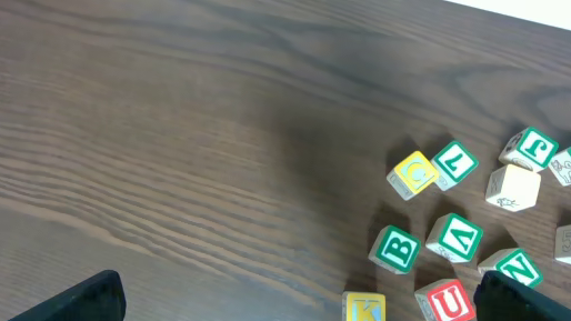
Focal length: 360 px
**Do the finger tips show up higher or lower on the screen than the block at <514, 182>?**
Lower.

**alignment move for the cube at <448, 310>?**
118 millimeters right; 152 millimeters down.

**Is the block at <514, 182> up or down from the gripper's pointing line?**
Down.

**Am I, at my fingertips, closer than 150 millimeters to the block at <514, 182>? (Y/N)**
N.

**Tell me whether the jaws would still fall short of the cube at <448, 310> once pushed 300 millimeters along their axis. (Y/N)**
N.

